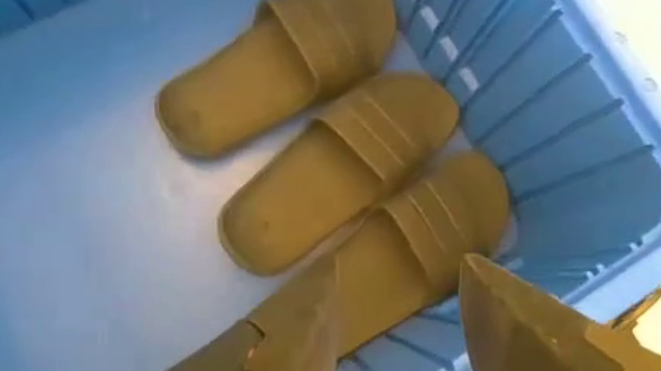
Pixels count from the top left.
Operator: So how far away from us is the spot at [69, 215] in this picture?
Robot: 42.6 centimeters.
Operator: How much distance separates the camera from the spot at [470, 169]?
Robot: 43.2 centimeters.
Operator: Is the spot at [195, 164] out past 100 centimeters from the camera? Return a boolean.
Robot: False
